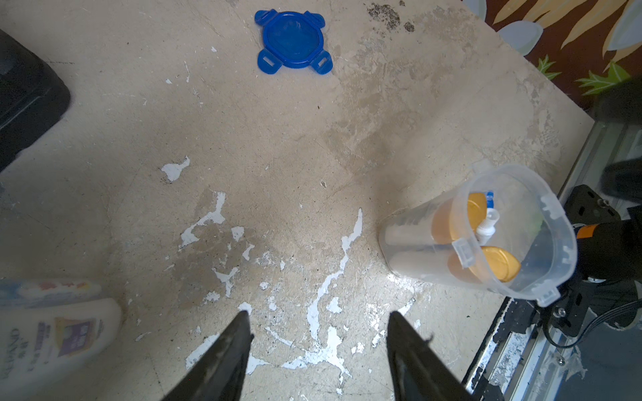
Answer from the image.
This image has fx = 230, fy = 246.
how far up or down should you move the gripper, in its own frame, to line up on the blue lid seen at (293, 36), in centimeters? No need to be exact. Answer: The gripper's vertical error to the blue lid seen at (293, 36), expressed in its own frame, is 14 cm up.
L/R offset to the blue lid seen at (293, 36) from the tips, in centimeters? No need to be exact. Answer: Measured sideways from the fingers, the position of the blue lid seen at (293, 36) is 4 cm to the left.
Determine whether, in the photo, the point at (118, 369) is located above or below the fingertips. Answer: The point at (118, 369) appears below the fingertips in the photo.
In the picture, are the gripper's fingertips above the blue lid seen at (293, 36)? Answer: No.
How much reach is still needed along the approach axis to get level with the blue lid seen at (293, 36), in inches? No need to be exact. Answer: To be level with the blue lid seen at (293, 36), the gripper must still advance 13 in.
